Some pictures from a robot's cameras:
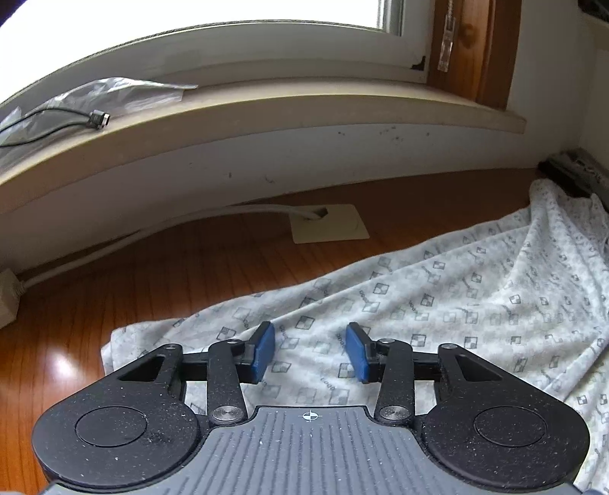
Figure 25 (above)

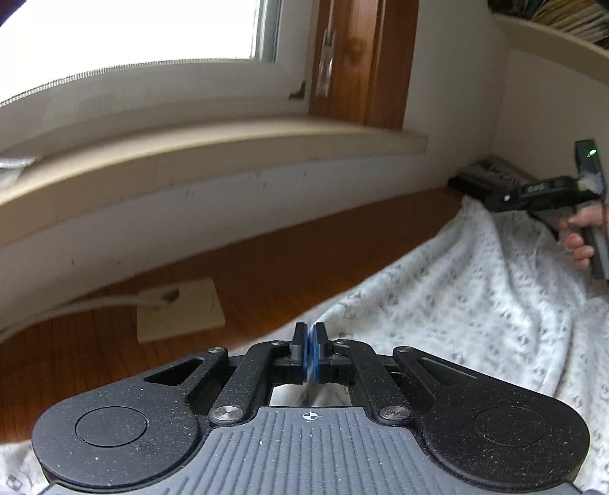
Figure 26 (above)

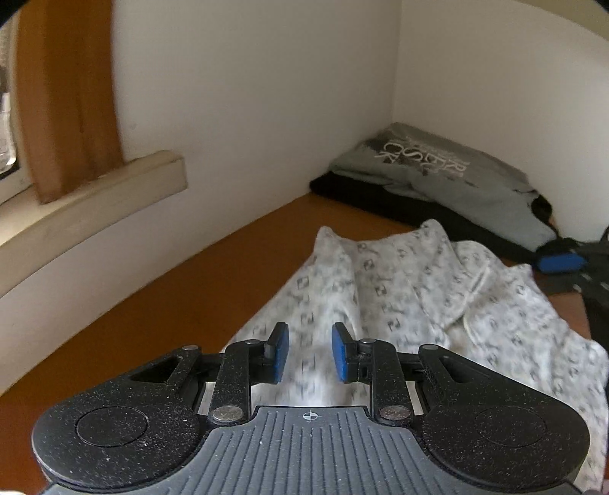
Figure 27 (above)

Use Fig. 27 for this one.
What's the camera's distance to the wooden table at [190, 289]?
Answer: 238 mm.
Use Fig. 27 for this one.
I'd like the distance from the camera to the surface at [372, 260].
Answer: 264 mm.
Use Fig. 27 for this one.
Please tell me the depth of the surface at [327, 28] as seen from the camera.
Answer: 298 mm.
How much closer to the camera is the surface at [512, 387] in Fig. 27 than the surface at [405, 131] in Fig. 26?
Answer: 296 mm.
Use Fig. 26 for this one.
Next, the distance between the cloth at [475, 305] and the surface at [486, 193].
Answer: 431 mm.
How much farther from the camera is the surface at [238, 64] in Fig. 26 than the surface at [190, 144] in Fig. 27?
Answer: 52 mm.
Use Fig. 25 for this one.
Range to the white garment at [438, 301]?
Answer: 187 mm.
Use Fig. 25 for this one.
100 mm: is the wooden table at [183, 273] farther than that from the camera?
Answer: Yes.
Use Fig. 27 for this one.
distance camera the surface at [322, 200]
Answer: 397 mm.
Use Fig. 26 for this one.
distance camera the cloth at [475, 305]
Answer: 224 mm.
